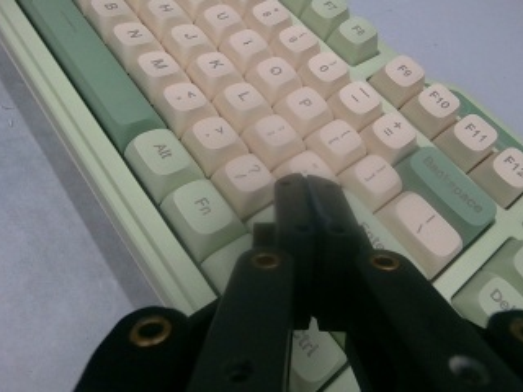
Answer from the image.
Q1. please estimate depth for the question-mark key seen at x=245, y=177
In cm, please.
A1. About 11.3 cm from the camera.

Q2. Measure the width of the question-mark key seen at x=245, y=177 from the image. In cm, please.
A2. I'd say 1.6 cm.

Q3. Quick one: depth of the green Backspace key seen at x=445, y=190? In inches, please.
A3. The camera is 4.8 in from the green Backspace key seen at x=445, y=190.

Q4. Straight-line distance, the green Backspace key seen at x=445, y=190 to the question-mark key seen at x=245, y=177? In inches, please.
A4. That's roughly 2.7 in.

